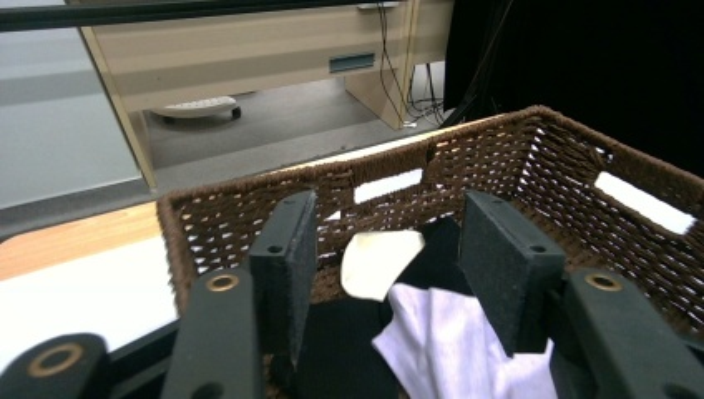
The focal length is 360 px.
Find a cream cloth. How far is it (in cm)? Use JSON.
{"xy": [377, 256], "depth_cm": 33.8}
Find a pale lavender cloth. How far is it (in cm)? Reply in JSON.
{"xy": [457, 341], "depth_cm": 25.5}
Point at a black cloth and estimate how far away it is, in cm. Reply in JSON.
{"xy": [332, 341], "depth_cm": 28.3}
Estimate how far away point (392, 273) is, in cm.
33.0
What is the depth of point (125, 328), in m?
0.305
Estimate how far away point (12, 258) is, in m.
0.378
